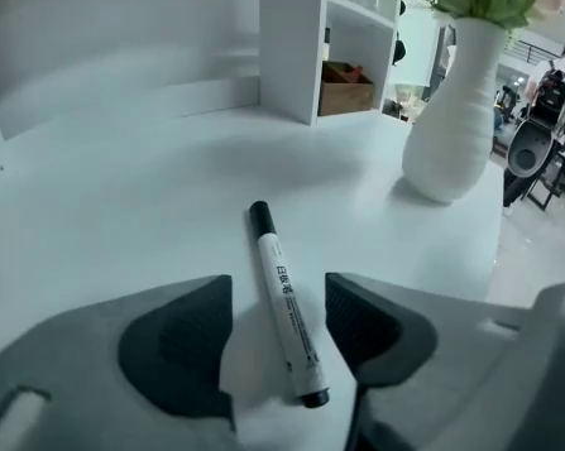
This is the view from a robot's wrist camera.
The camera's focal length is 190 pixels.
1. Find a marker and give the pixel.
column 272, row 259
